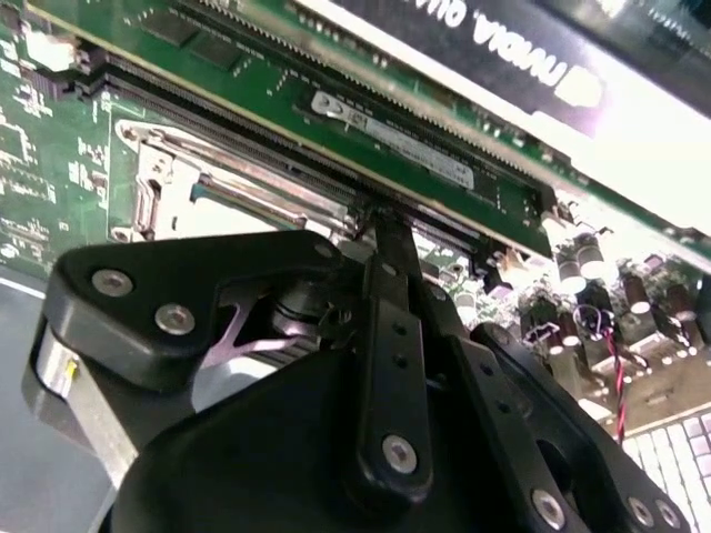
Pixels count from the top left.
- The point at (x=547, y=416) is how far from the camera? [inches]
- ~4.0in
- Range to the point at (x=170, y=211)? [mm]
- ~163mm
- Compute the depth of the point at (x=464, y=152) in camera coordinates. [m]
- ~0.129m
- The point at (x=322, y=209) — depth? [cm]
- ~15.6cm
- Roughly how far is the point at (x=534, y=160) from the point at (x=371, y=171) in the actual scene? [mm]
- ~55mm
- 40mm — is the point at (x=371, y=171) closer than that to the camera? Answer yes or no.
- No
